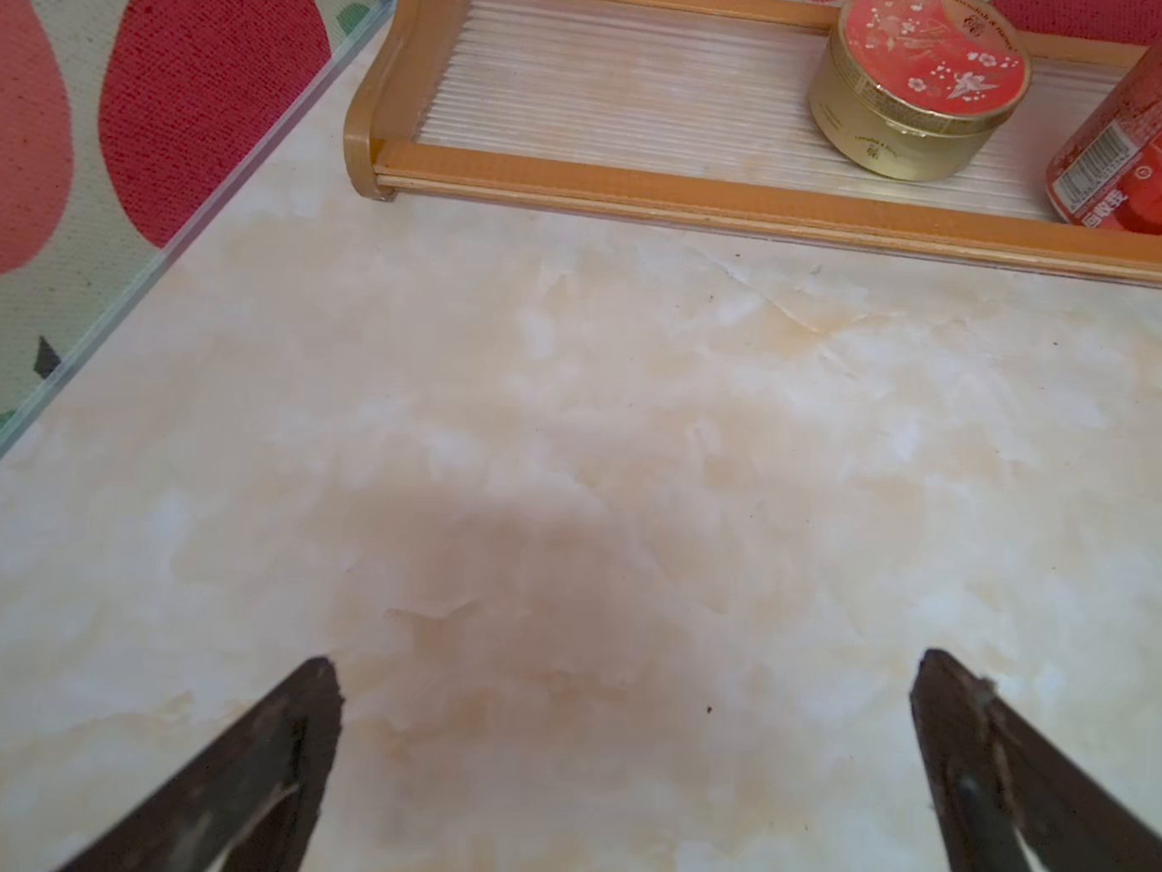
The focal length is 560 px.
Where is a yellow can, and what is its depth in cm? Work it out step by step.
Pixel: (921, 82)
Edges: (829, 46), (1007, 117)
Size in pixels = √((1007 − 829)² + (117 − 46)²) = 192 px
True size ≈ 8.8 cm
Distance from the camera = focal length × true size ÷ size in pixels = 560 × 8.8 ÷ 192 = 25.7 cm
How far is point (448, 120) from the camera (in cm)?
29.2
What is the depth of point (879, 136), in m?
0.277
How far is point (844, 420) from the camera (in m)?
0.214
